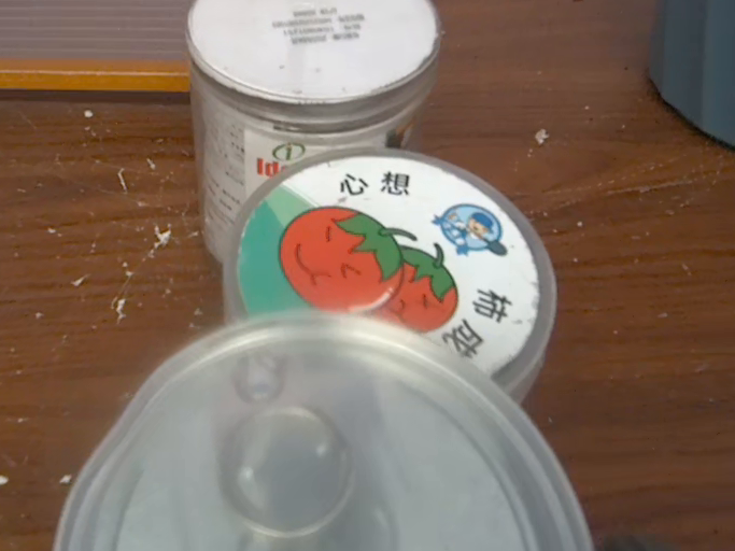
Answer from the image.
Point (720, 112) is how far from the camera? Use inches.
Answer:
Roughly 14.3 inches.
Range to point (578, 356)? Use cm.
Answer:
Point (578, 356) sits about 29.1 centimeters away.
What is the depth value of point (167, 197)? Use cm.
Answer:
32.0 centimeters or so.
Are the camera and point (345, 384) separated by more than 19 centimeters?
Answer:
no
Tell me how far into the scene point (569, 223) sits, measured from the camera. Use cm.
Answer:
The depth is 33.2 centimeters.
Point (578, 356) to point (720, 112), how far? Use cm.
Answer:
It comes to 14.8 centimeters.
